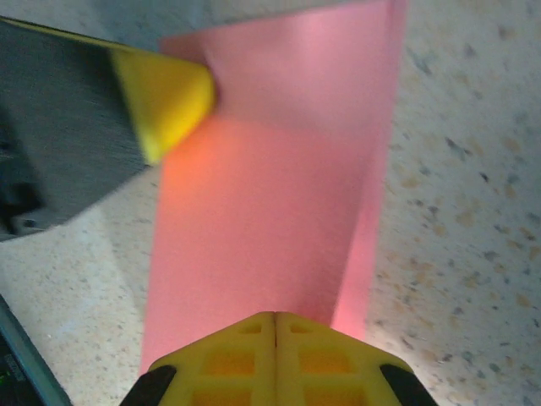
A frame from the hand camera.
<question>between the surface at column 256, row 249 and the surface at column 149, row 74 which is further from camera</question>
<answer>The surface at column 256, row 249</answer>
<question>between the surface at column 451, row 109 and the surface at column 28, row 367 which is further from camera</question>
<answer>The surface at column 28, row 367</answer>
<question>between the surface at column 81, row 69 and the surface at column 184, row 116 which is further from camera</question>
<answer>The surface at column 184, row 116</answer>
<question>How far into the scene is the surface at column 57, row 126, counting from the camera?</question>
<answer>Around 3.6 in</answer>
